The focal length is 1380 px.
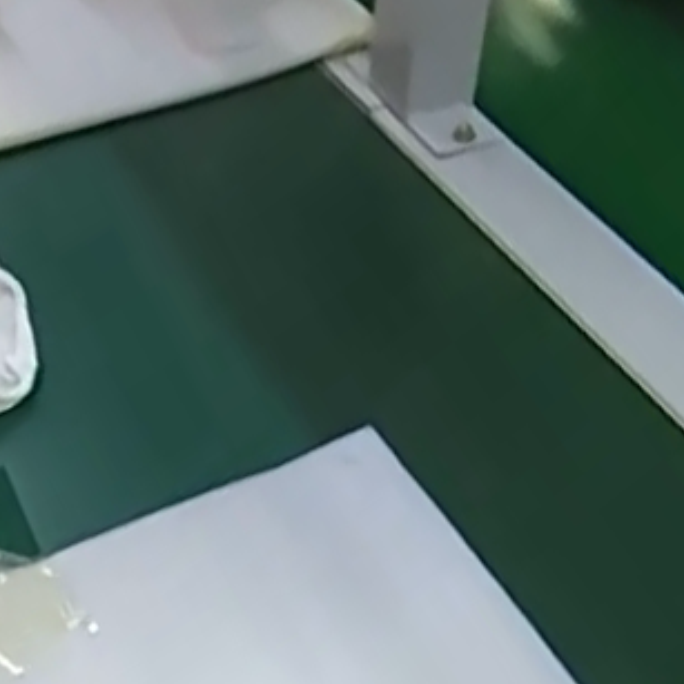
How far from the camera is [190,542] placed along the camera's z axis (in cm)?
47.7

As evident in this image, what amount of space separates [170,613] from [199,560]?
24 mm

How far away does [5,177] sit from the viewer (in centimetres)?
63.6

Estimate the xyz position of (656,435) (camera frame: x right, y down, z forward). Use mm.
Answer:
(141, 43, 636)

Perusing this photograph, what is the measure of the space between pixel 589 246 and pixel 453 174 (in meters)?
0.077

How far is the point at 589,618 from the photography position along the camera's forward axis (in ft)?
2.121

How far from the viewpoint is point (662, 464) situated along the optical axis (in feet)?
2.104

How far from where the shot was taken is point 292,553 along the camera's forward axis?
1.539 ft

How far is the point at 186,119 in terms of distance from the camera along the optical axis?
2.230ft

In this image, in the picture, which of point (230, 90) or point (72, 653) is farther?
point (230, 90)

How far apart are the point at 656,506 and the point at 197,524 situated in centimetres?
25.2

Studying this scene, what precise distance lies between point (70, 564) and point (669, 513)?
0.302 m

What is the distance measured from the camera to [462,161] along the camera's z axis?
0.680 meters

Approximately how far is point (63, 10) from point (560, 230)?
0.292m

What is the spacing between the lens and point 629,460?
635 millimetres

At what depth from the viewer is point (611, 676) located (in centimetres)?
65.7

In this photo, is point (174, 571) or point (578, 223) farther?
point (578, 223)

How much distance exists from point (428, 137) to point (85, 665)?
34.6cm

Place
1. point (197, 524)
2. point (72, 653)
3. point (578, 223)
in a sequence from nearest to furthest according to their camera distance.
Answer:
point (72, 653)
point (197, 524)
point (578, 223)

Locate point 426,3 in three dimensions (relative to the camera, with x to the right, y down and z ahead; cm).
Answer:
(4.1, -16.6, 68.5)

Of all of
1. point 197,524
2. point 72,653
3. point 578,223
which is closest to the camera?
point 72,653

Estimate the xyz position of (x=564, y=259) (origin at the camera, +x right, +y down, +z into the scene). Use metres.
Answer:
(0.109, -0.040, 0.690)
